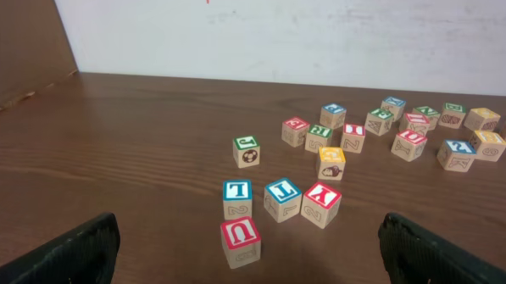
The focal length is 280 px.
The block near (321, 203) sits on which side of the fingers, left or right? right
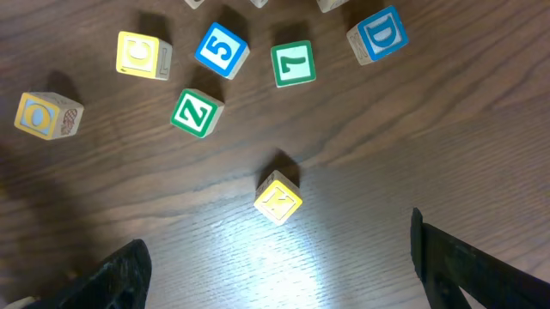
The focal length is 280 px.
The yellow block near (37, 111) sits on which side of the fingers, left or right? left
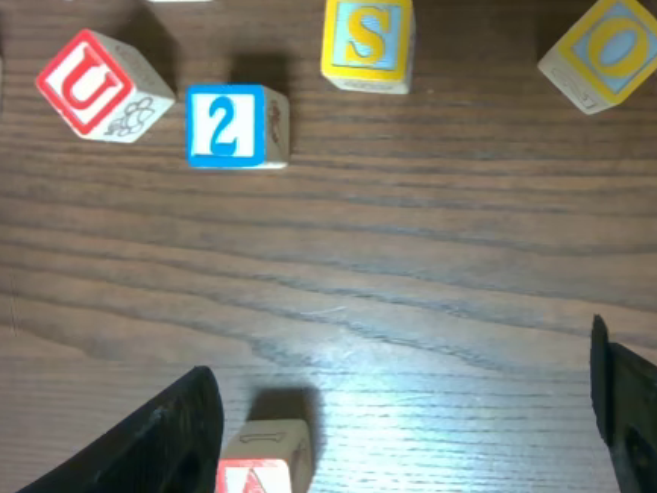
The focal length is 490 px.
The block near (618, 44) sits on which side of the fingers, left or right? right
